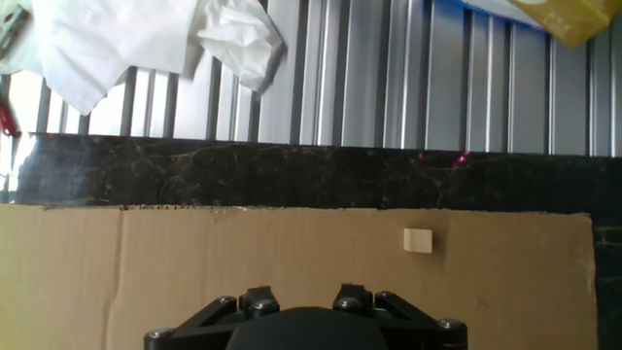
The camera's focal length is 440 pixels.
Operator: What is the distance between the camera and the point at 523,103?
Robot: 42.2cm.
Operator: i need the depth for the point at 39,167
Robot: 40.8cm.
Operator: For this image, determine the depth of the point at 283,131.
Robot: 41.6cm.
